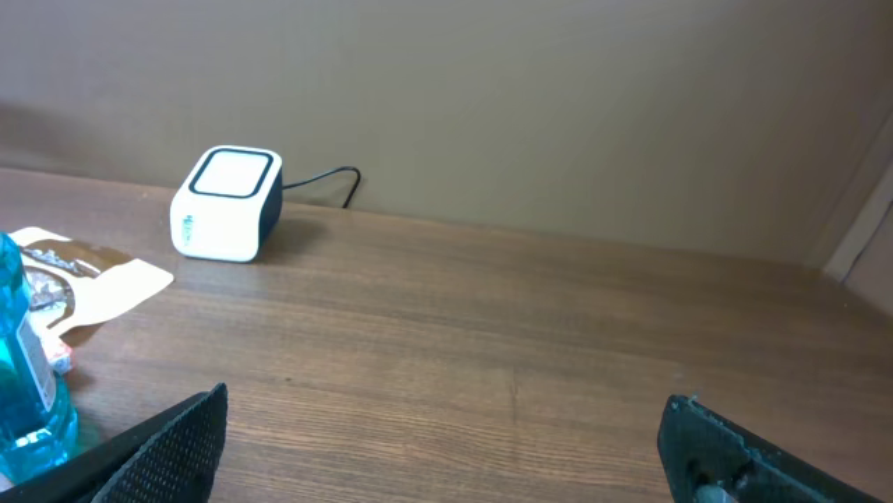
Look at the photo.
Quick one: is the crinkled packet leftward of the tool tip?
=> yes
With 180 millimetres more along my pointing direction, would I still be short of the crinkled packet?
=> yes
